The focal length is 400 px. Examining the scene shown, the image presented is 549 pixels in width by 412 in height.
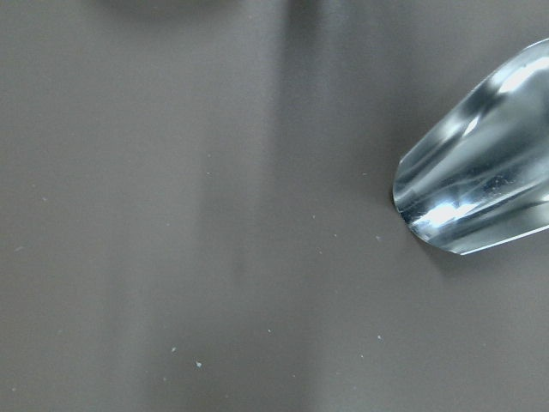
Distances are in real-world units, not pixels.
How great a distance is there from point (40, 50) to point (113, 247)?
15.5cm

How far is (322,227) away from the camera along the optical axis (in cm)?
26.5

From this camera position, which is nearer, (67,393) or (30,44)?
(67,393)

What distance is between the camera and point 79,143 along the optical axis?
0.28 m

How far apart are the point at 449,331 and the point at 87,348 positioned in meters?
0.24

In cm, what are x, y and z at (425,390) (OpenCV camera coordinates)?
(9.5, 11.9, 25.3)

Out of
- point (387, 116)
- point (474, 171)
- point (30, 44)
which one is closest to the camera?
point (474, 171)

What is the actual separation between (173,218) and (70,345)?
11.2 cm

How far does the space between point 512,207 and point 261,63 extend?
0.19 metres

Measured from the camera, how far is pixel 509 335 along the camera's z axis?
251 millimetres

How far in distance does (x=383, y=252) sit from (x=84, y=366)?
0.22m

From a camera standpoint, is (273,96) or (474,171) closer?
(474,171)

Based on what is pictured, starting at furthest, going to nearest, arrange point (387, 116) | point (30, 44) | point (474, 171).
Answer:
point (30, 44)
point (387, 116)
point (474, 171)

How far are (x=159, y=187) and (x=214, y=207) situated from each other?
0.04m

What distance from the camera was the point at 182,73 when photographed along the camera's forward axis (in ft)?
0.92

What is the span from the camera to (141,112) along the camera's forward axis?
0.28 meters

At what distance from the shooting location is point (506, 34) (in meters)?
0.26

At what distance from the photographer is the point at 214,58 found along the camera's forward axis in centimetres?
27.8

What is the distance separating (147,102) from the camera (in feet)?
0.92

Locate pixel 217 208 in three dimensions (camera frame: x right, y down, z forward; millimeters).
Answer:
(-40, 2, 271)

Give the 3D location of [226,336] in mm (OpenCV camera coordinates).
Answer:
(-32, 88, 265)

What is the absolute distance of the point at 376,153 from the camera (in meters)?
0.27
